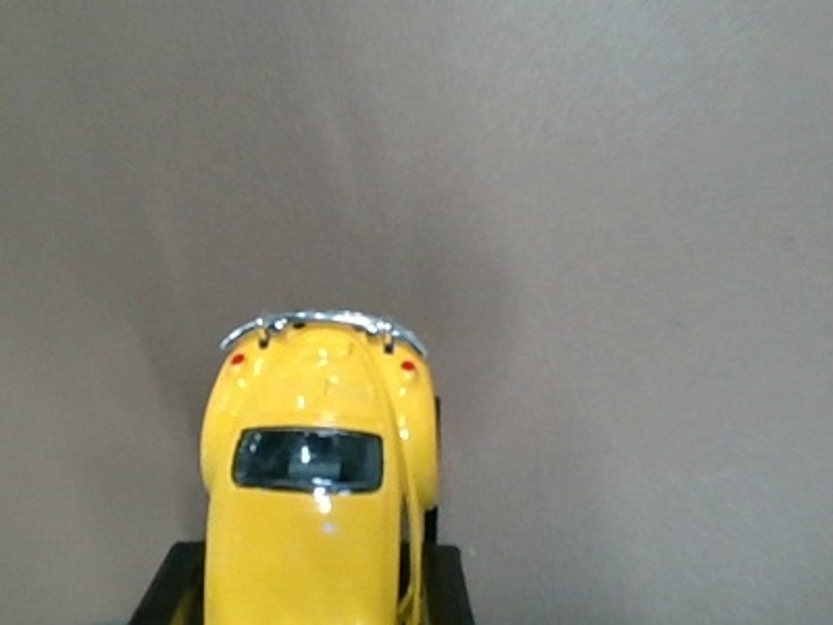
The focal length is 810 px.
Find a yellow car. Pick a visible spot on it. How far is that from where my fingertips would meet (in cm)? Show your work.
Where the fingertips would meet: pixel (318, 592), depth ≈ 16.4 cm
Yellow car: pixel (317, 440), depth ≈ 14.6 cm
Ahead = object depth − fingertip depth = 14.6 − 16.4 = -1.8 cm
Right of the fingertips ≈ 0.1 cm
Down from the fingertips ≈ -3.4 cm
Straight-line distance = √(ahead² + right² + down²) = √((-1.8)² + 0.1² + (-3.4)²) = 3.8 cm
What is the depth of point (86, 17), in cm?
19.8
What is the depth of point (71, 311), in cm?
20.6
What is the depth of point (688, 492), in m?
0.188
